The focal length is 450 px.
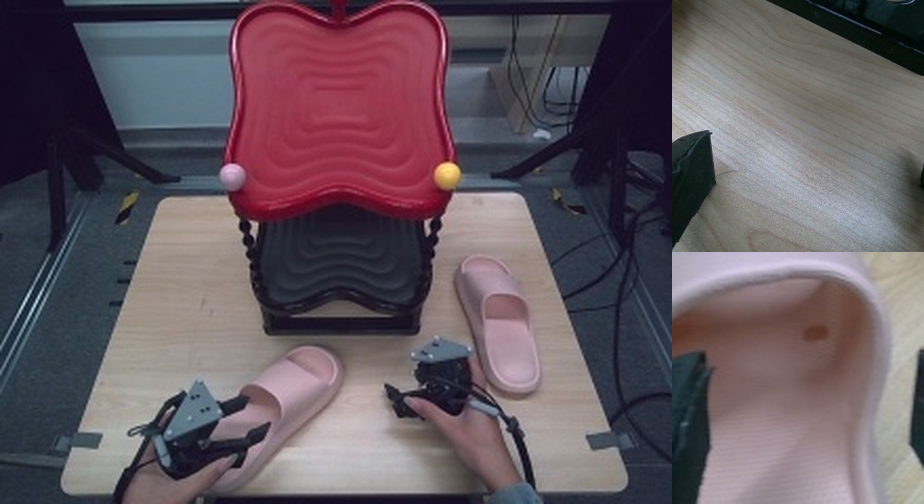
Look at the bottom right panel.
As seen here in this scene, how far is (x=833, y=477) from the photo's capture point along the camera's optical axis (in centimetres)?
17.8

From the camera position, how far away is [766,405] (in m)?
0.19

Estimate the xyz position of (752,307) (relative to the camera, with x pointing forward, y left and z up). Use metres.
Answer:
(0.200, 0.021, 0.032)

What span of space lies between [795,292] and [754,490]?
0.09 metres

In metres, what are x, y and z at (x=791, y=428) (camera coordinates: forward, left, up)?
(0.188, 0.003, -0.020)

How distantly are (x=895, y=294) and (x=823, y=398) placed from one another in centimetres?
8.1

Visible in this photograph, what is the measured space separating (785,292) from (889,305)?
62 mm

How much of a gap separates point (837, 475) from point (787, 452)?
0.02 metres

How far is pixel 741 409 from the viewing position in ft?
0.62

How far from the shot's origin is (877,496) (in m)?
0.18

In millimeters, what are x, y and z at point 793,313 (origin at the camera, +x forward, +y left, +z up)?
(199, 2, 29)

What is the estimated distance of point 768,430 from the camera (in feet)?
0.61

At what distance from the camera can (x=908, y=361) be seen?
0.21 metres

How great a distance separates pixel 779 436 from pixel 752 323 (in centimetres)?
5.1

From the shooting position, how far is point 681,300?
12.1cm

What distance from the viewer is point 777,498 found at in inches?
6.73

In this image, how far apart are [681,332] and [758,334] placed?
3.4 cm

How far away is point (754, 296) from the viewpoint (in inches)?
7.88
